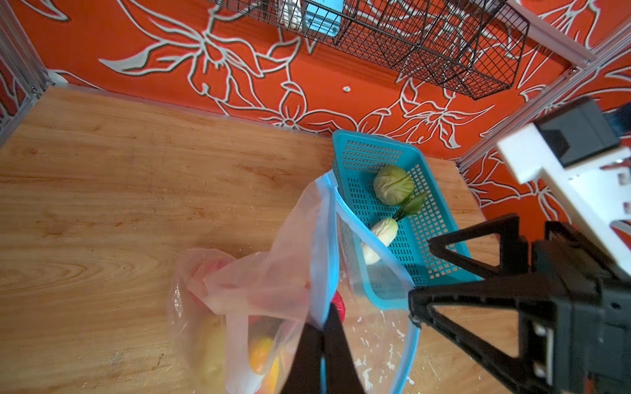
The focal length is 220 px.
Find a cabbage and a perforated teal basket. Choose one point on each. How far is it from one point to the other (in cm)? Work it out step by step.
Cabbage: at (393, 184), depth ≈ 52.9 cm
Perforated teal basket: at (362, 151), depth ≈ 55.8 cm
Difference in the image plane ≈ 10.3 cm
Depth difference = 55.8 - 52.9 = 2.9 cm
Distance = √(difference in the image plane² + depth difference²) = √(10.3² + 2.9²) = 10.7 cm
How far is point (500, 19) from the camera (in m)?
0.45
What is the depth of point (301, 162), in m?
0.56
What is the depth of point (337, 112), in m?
0.62
